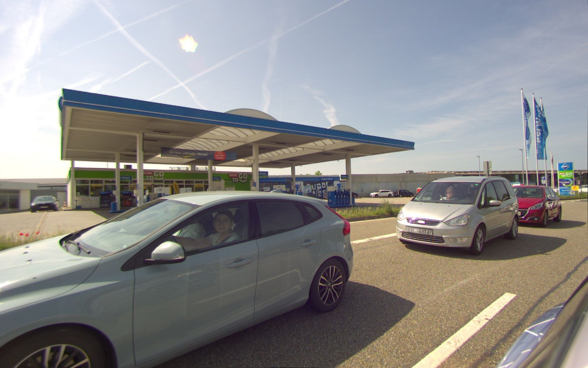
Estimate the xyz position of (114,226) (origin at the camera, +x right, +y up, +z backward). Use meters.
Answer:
(-1.95, -0.49, -3.36)

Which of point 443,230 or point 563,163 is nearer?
point 443,230

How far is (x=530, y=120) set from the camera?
28.6m

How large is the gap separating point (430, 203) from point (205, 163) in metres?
31.8

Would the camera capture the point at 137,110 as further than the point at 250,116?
No

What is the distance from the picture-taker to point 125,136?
62.7ft

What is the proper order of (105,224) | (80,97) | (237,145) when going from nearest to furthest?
(105,224), (80,97), (237,145)

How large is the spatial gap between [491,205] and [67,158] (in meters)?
32.8

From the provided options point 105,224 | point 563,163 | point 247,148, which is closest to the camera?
point 105,224

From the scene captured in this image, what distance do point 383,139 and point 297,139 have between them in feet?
25.7

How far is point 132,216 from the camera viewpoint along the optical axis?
347 cm

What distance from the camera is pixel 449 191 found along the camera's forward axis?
836 cm

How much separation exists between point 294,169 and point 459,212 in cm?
3012

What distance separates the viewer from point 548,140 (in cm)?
3000

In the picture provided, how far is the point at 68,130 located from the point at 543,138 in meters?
39.7

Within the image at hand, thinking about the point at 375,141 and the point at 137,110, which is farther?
the point at 375,141

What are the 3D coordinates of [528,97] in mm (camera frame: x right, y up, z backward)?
(22236, 7448, -28369)

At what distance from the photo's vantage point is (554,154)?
32147 millimetres

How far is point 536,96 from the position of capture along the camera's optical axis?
29.5m

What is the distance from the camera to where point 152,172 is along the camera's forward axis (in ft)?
109

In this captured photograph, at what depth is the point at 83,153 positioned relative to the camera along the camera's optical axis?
25515 millimetres

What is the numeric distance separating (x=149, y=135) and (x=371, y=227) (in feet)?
47.6

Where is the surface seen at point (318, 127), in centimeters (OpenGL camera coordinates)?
(190, 345, -2061)
